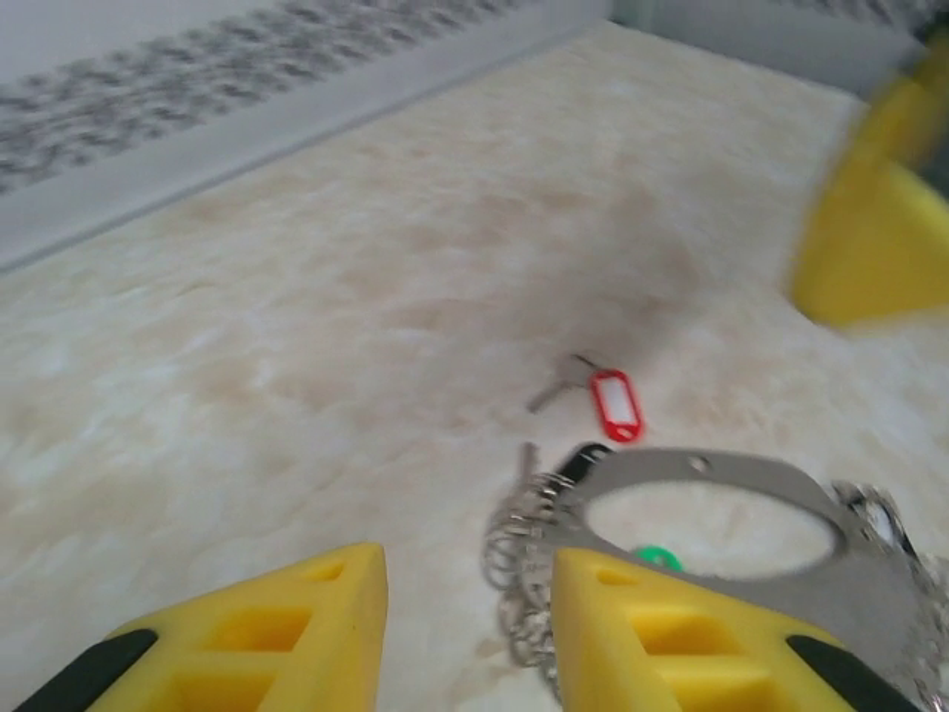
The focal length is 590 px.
how far is the red-tagged key at (614, 404) away from the gripper tips

23.9 cm

